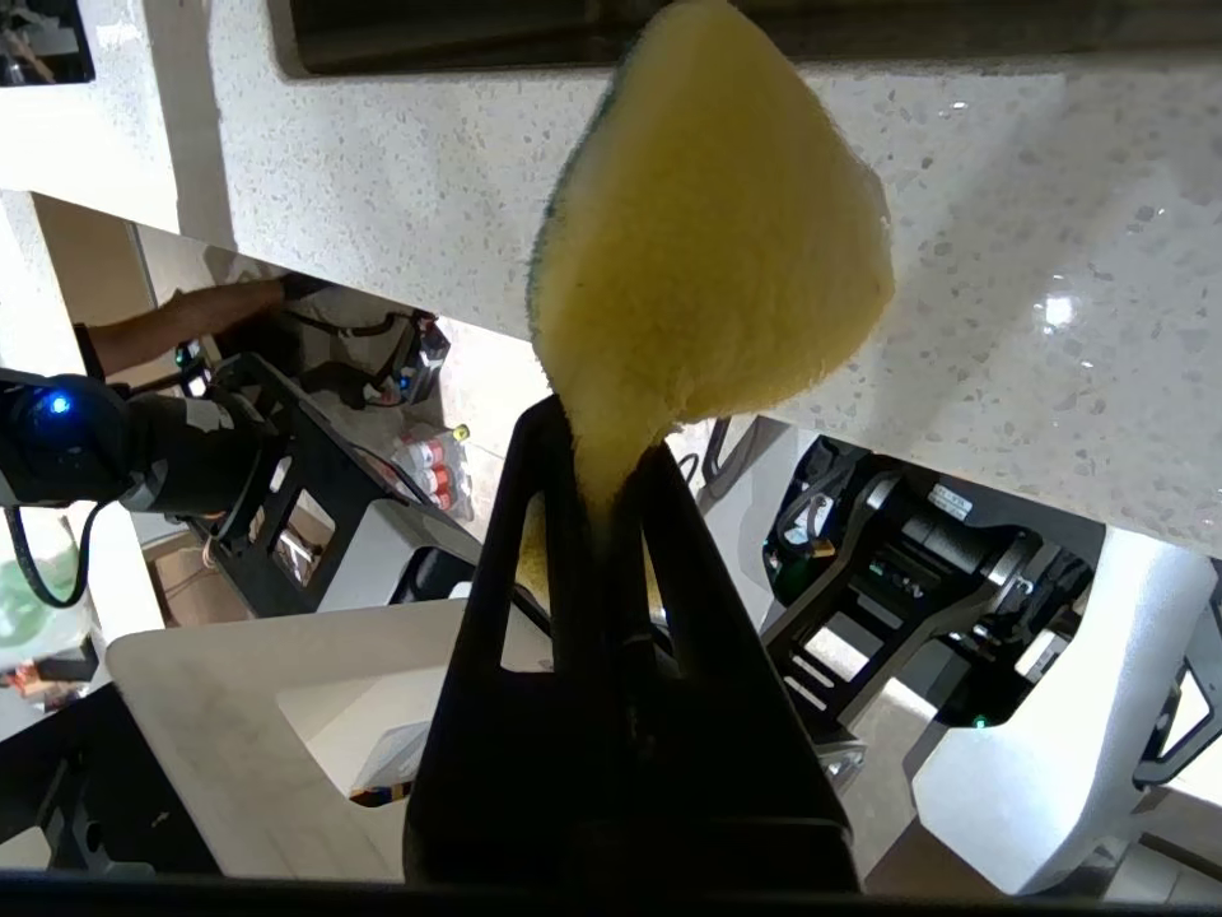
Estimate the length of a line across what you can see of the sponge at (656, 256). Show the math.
Physical size: about 5.2 cm
Edge pixels: (533, 345), (837, 127)
Size in pixels = sqrt((837 - 533)^2 + (345 - 127)^2) = 374 px
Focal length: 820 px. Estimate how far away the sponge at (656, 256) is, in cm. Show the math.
Distance from the camera = focal length * physical size / size in pixels = 820 * 5.2 / 374 = 11.4 cm
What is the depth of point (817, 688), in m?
0.832
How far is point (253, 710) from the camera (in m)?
0.295
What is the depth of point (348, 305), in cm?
205.4
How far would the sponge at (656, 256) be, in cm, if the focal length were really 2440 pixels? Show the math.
Distance from the camera = focal length * physical size / size in pixels = 2440 * 5.2 / 374 = 33.9 cm
